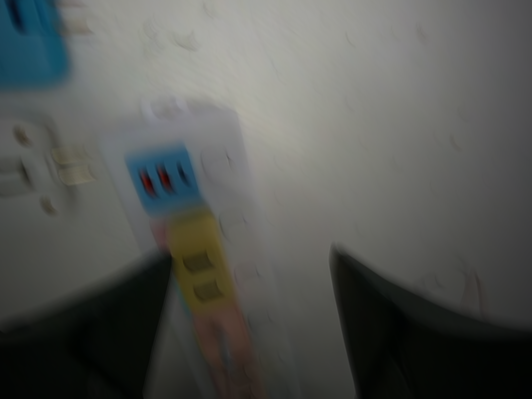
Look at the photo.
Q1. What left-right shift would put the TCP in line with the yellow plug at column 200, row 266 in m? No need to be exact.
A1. It's 0.03 meters to the left.

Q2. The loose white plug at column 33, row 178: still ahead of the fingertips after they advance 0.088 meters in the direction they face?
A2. no

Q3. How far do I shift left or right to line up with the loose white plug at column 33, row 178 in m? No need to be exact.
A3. Roughly 0.12 meters to the left for the loose white plug at column 33, row 178.

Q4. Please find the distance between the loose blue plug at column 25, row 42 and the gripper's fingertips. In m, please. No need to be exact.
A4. Roughly 0.15 meters.

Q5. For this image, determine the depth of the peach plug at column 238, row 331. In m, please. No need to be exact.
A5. Roughly 0.20 meters from the viewpoint.

